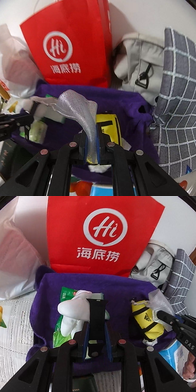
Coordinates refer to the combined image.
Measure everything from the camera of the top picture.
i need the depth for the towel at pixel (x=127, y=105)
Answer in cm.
about 22.3 cm

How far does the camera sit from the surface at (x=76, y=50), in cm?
about 18.7 cm

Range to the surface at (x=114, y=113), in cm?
about 22.8 cm

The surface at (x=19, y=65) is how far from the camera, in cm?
about 22.1 cm

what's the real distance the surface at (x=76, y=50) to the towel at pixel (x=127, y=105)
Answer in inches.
about 7.1 in

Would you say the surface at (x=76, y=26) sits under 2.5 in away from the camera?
no

